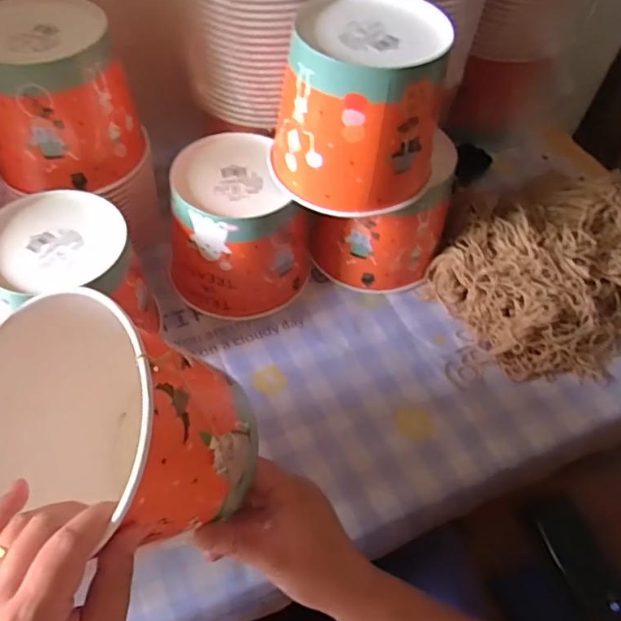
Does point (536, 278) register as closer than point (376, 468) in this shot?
No

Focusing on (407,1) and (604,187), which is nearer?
(407,1)

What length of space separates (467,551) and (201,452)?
56.2 centimetres

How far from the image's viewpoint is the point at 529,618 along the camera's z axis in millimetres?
728

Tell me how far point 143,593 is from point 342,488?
0.194 meters

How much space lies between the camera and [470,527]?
2.511ft

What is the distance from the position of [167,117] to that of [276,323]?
0.301m

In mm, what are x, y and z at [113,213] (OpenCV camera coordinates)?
(-186, -91, 530)

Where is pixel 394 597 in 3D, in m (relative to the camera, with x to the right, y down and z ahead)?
(0.056, 0.191, 0.379)

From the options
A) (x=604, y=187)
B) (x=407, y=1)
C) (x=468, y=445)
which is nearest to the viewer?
(x=407, y=1)

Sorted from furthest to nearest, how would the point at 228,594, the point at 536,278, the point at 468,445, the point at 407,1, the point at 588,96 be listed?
the point at 588,96 > the point at 536,278 > the point at 468,445 > the point at 407,1 > the point at 228,594

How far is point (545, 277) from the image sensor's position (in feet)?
2.085

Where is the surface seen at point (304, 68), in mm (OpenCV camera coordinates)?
(-6, -196, 478)

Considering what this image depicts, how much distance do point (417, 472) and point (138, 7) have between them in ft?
1.883

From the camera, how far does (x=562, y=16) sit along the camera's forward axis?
28.54 inches

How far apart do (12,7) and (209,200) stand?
0.892 feet

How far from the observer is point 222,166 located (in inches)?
23.36

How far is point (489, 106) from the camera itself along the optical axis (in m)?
0.797

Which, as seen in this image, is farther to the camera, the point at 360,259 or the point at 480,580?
the point at 480,580

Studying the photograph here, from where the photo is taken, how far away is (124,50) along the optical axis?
662mm

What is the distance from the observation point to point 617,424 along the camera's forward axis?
23.69 inches

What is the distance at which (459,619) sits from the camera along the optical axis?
1.265 feet

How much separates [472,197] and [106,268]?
0.445 m
